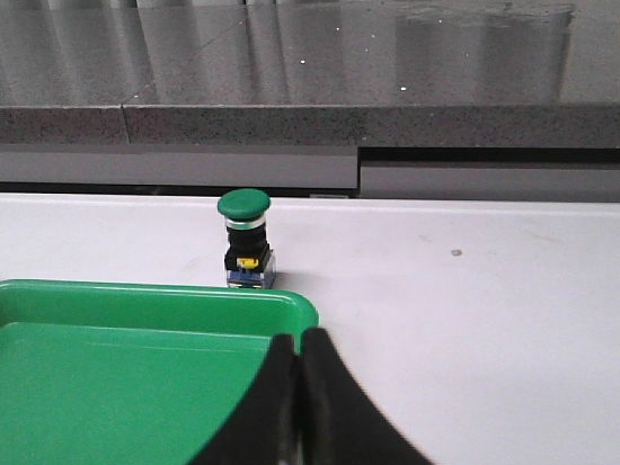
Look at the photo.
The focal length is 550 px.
Estimate the true distance between the green button at (244, 239) and the spot at (462, 123). [cm] Answer in a sentence.
Measured point to point, the green button at (244, 239) and the spot at (462, 123) are 22.7cm apart.
Would you say the green button at (244, 239) or the green tray at (106, 394) is farther from the camera? Answer in a sentence.
Measured from the camera, the farther of the green button at (244, 239) and the green tray at (106, 394) is the green button.
I'm trying to figure out if the spot at (503, 289) or the spot at (462, 123) is closer to the camera. Which? Answer in a sentence.
When the spot at (503, 289) and the spot at (462, 123) are compared by distance to the camera, the closer is the spot at (503, 289).
What's the distance from my viewpoint to the spot at (403, 163)? [cm] Answer in a sentence.
Relative to the camera, the spot at (403, 163) sits at a depth of 53.4cm.
i need the depth for the spot at (141, 148)
[cm] Answer in a sentence.
The distance between the lens and the spot at (141, 148) is 55.0cm.
